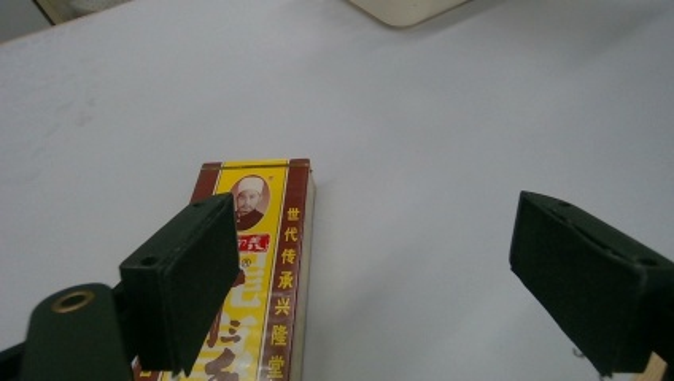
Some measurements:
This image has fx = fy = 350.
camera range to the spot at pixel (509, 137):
21.1 cm.
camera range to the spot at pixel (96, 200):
20.8 cm.
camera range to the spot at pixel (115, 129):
24.7 cm.
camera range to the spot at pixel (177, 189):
20.7 cm.
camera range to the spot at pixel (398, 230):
17.8 cm.
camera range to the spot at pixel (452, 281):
16.0 cm.
